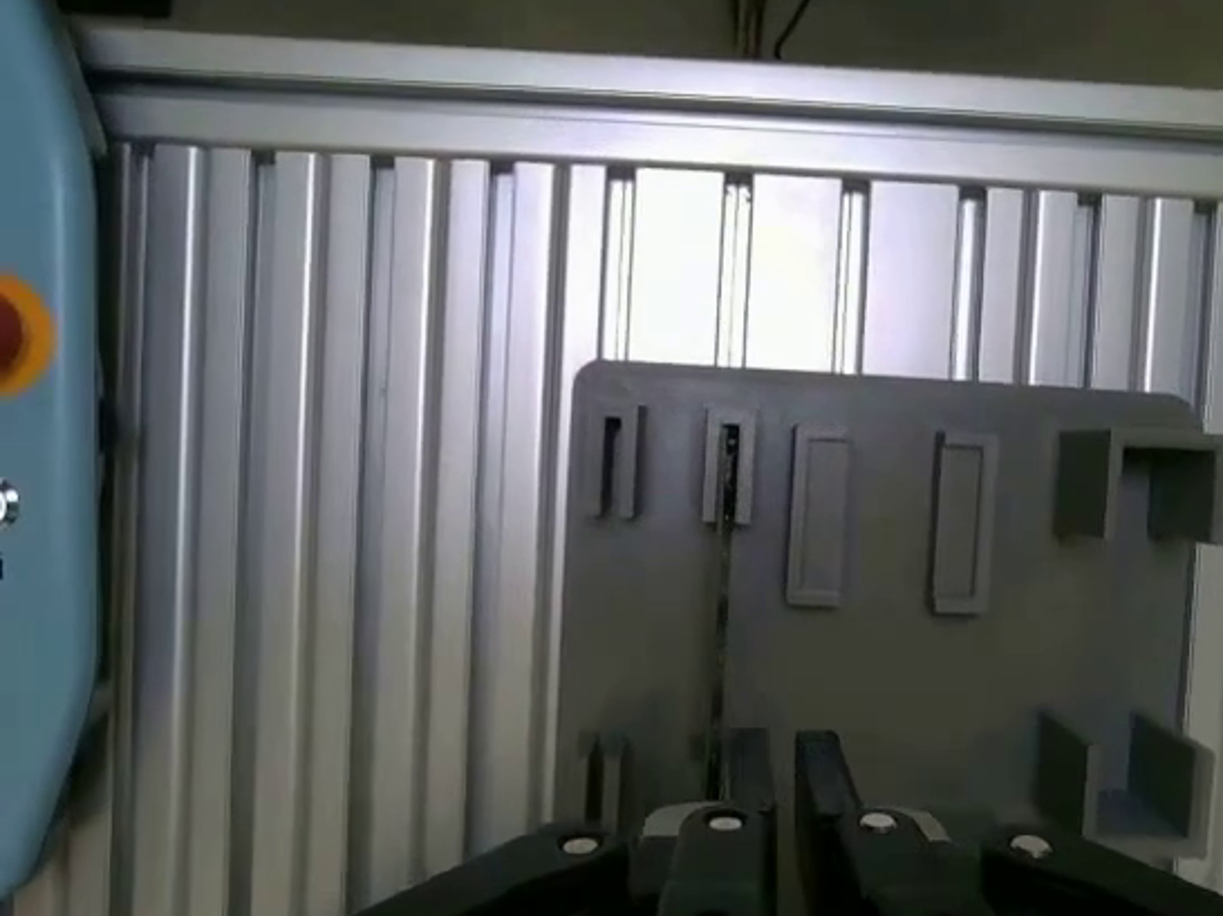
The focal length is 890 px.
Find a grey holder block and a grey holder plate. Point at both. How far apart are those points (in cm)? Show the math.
Grey holder block: at (1192, 464), depth ≈ 26.7 cm
Grey holder plate: at (964, 556), depth ≈ 28.4 cm
Offset across the image ≈ 7.2 cm
Depth offset = 28.4 − 26.7 = 1.7 cm
Total distance = √(offset across the image² + depth offset²) = √(7.2² + 1.7²) = 7.4 cm
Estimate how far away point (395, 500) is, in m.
0.296
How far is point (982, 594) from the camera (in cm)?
28.2
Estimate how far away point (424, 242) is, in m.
0.294
